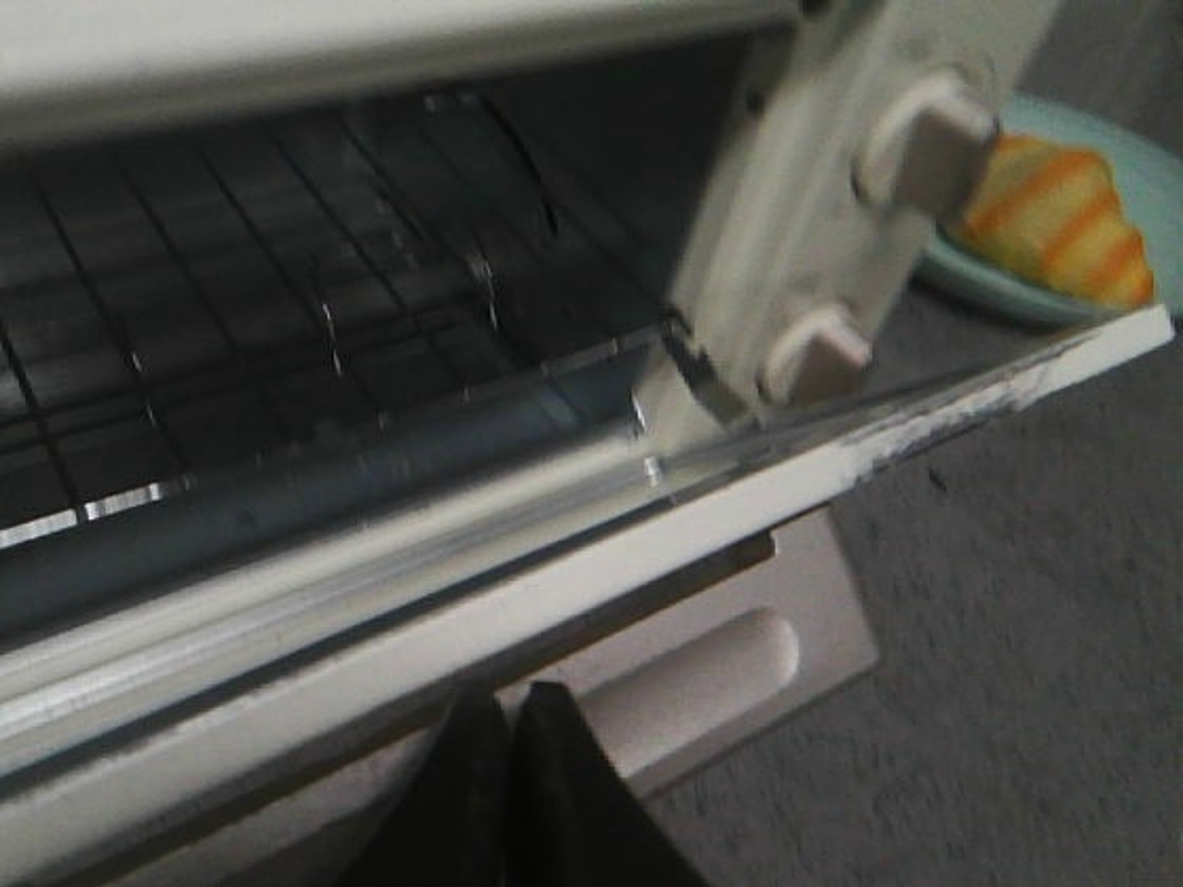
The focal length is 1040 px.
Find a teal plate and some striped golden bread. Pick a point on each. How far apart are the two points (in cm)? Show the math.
Teal plate: pixel (1148, 174), depth: about 53.4 cm
Striped golden bread: pixel (1044, 212), depth: about 45.8 cm
Offset across the image: about 9.9 cm
Depth offset = 53.4 - 45.8 = 7.6 cm
Distance = sqrt(offset across the image^2 + depth offset^2) = sqrt(9.9^2 + 7.6^2) = 12.5 cm
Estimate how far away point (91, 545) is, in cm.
28.5
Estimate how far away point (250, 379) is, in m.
0.336
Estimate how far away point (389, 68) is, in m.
0.161
